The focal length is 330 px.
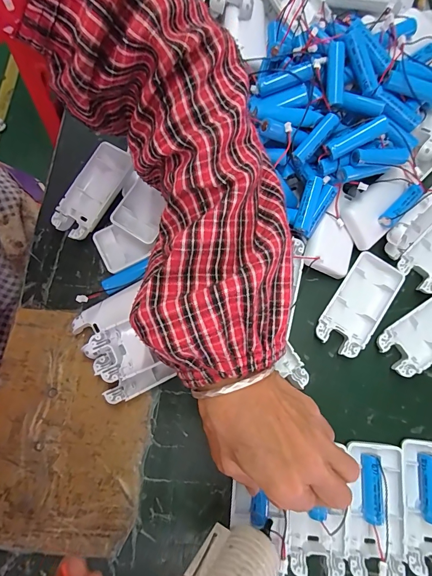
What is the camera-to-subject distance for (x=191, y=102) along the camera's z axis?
0.19 meters

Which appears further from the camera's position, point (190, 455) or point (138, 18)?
point (190, 455)

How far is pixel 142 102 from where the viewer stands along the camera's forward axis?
19.1 cm

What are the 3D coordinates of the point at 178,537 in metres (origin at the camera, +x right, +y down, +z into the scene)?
(-0.030, 0.200, 0.268)

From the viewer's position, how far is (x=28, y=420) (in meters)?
0.28

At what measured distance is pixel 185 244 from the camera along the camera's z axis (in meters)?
0.19

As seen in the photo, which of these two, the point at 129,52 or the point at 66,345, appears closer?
the point at 129,52

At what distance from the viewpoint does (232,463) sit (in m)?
0.21

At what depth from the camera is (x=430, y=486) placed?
10.31 inches

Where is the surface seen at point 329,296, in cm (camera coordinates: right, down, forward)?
(10.7, 0.8, 31.3)

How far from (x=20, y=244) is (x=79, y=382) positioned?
0.625ft

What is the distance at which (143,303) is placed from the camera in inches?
7.56

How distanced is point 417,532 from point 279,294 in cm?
23.2

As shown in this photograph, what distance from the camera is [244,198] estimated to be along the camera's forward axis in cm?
19.9

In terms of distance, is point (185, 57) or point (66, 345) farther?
point (66, 345)

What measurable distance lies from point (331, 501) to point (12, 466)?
0.25m

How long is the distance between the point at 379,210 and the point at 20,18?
28.2 centimetres

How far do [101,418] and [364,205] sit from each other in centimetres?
29.5

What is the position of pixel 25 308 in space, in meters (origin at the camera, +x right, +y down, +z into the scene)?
(-0.176, 0.019, 0.307)

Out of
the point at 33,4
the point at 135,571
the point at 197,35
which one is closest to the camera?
the point at 33,4

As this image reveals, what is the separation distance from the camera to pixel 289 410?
0.22 m

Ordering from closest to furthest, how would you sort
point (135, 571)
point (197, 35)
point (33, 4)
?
point (33, 4) < point (197, 35) < point (135, 571)

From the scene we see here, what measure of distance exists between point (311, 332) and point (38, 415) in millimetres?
249
